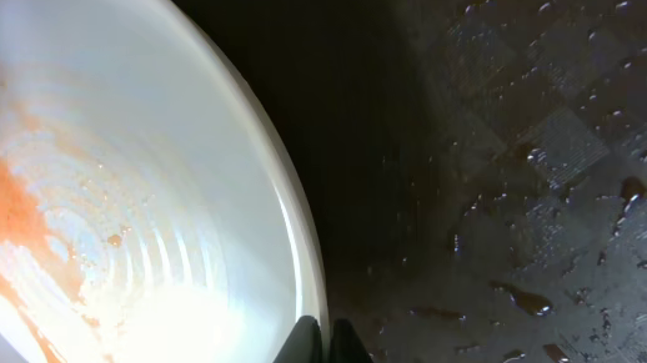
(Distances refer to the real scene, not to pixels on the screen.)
A straight line from the point at (633, 216) to the point at (277, 334) would be 9.2cm long.
The camera is separated from the point at (336, 38) by 9.0cm.
distance from the point at (64, 217) to the point at (360, 271) is roughly 10.1cm
From where the picture was taken, the point at (633, 216) is about 8.0cm away.
The point at (244, 3) has a depth from the camera of 9.5cm.
